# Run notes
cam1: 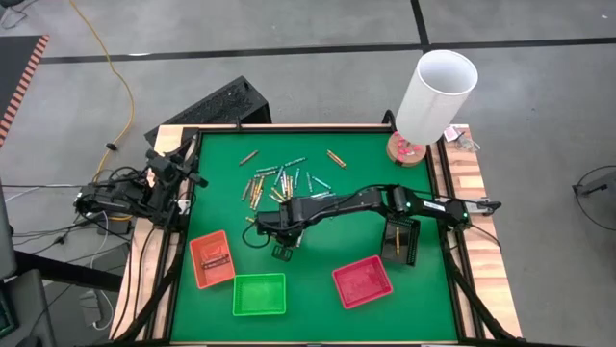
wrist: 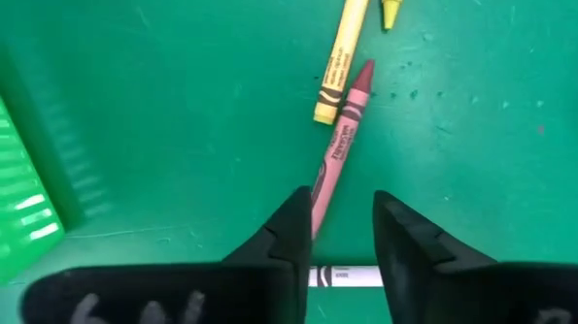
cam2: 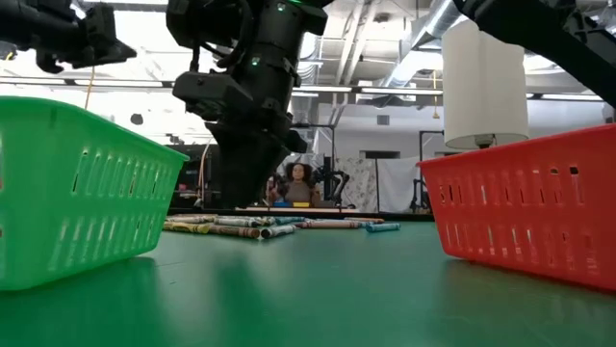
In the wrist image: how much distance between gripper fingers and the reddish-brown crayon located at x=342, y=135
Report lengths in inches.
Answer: Approx. 1.2 inches
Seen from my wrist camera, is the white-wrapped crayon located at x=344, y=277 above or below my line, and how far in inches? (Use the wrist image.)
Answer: 1.7 inches down
